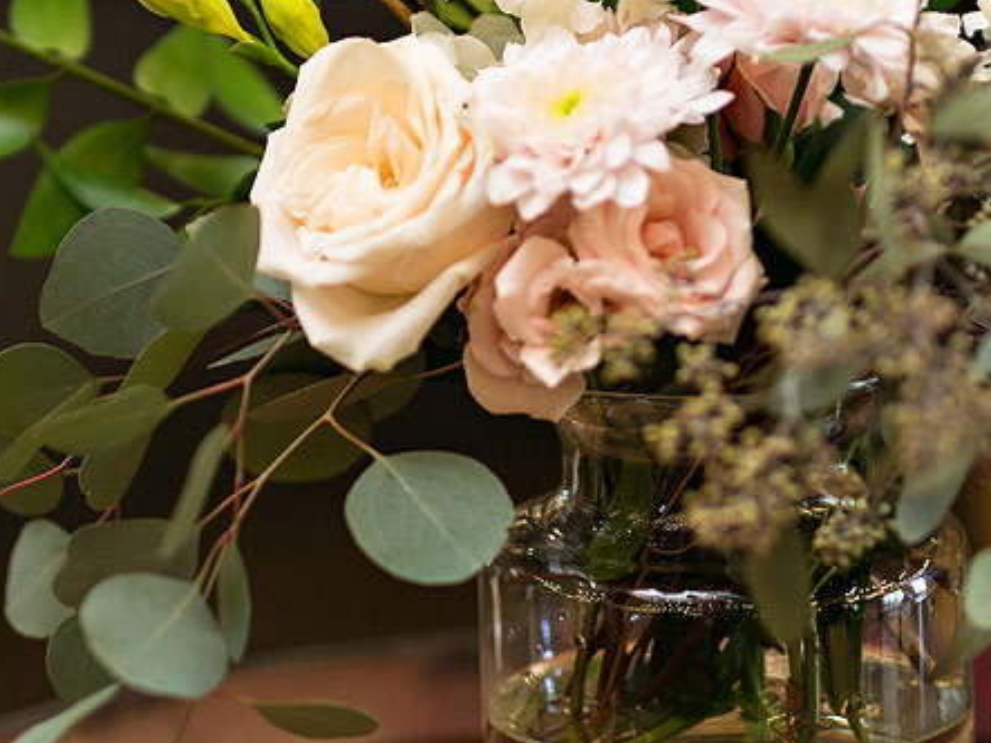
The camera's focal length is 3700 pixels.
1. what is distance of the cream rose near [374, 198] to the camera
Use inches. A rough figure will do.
About 33in.
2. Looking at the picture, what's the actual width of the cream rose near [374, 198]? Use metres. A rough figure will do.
Best guess: 0.06m.
